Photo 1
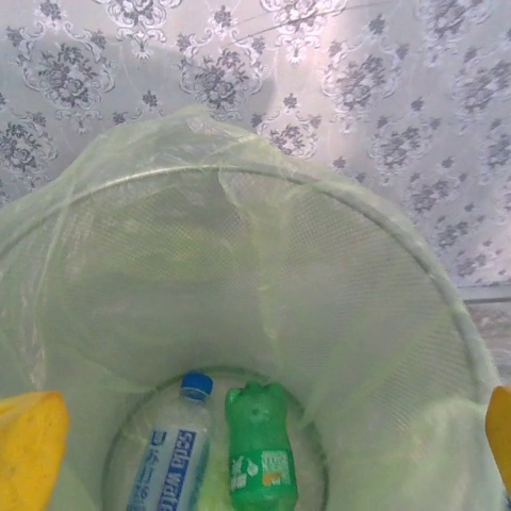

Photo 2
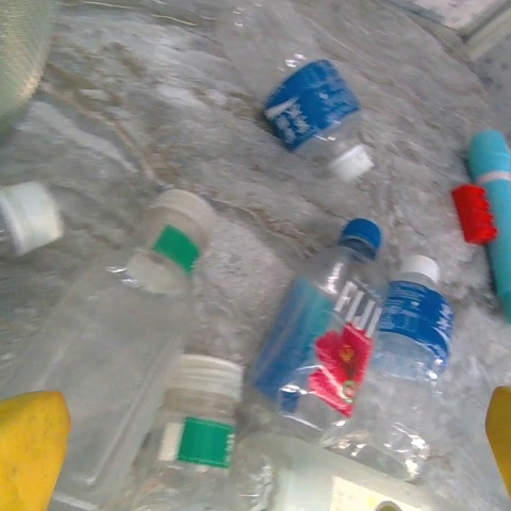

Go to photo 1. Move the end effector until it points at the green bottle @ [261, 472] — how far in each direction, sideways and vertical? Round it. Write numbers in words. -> left by one centimetre and down by twenty-five centimetres
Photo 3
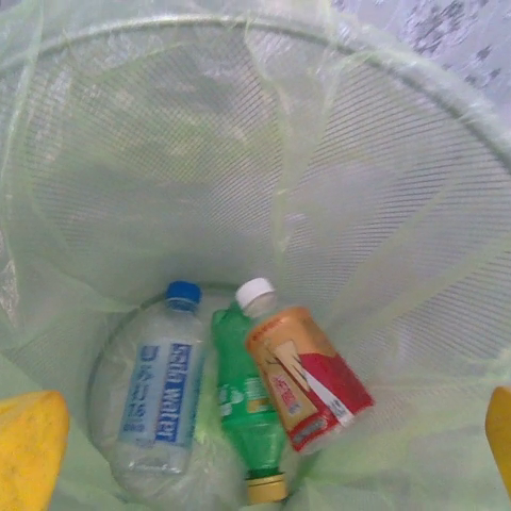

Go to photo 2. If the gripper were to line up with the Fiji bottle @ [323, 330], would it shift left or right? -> right
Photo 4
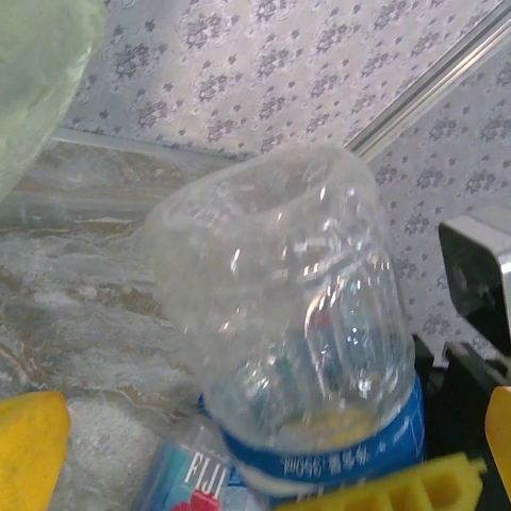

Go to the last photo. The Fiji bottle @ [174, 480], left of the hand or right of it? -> left
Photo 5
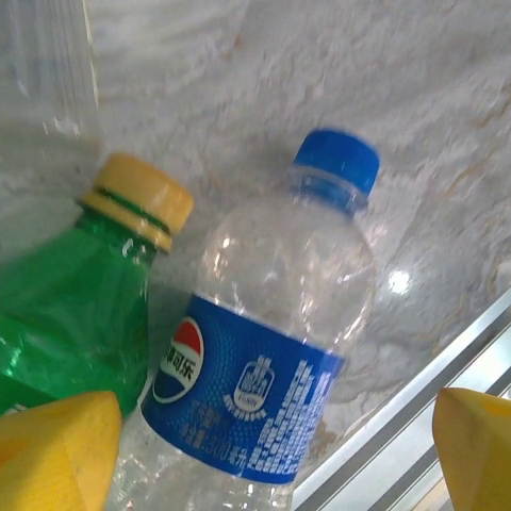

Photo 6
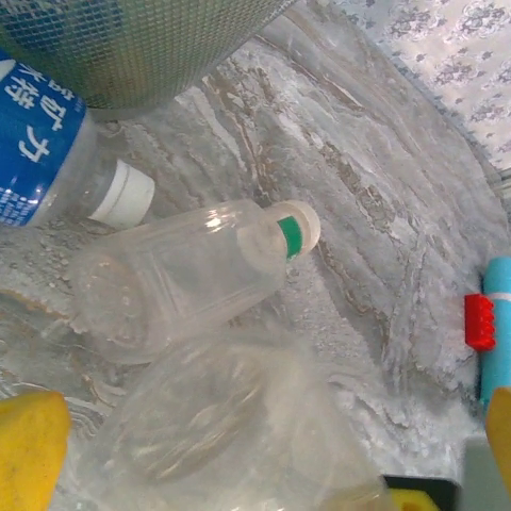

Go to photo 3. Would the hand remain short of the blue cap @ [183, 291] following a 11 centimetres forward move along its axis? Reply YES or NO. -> YES
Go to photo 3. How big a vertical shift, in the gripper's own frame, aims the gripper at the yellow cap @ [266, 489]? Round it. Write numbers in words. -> down by twenty centimetres
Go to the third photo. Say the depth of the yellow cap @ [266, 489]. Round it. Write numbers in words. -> twenty-nine centimetres
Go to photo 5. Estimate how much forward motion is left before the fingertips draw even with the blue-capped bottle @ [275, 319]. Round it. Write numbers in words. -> three centimetres
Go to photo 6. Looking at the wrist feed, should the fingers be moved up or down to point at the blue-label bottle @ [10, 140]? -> up
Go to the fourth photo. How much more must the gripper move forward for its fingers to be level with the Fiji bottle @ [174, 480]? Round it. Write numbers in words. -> thirteen centimetres
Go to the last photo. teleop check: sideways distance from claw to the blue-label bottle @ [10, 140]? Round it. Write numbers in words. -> left by nine centimetres
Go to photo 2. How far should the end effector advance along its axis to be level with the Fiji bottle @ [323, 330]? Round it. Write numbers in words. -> thirteen centimetres
